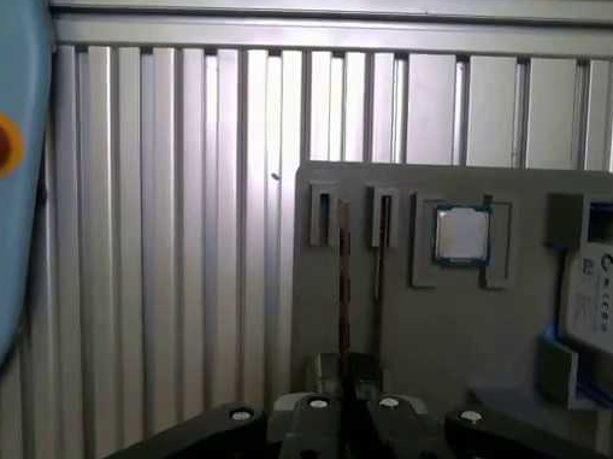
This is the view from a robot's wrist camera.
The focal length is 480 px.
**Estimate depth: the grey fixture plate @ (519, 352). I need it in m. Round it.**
0.31 metres.

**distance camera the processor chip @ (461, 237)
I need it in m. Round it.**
0.29 metres.

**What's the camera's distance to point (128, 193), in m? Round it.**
0.30 metres.

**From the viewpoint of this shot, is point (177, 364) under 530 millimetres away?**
Yes.

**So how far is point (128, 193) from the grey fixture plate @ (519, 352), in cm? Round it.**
27 centimetres.

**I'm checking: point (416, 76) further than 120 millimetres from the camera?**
Yes.

